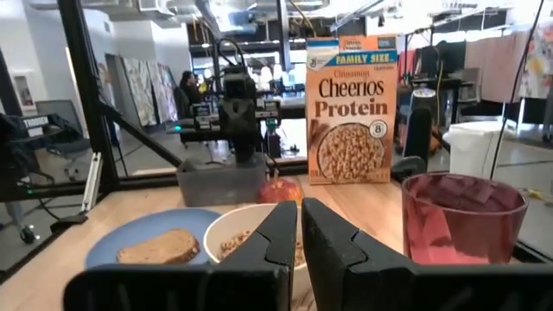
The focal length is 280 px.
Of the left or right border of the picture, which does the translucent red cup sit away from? Left
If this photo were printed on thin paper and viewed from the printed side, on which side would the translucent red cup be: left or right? Right
